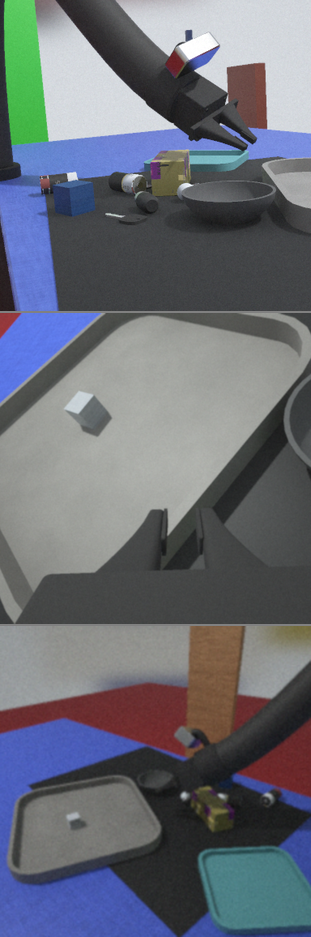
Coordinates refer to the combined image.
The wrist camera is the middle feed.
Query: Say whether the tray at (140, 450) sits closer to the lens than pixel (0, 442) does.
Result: yes
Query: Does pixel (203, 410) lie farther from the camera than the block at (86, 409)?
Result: no
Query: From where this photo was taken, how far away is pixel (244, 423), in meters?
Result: 0.189 m
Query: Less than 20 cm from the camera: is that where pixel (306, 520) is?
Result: yes
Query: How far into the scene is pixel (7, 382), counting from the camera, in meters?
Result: 0.405 m
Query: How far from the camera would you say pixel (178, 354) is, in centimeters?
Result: 26.6 cm
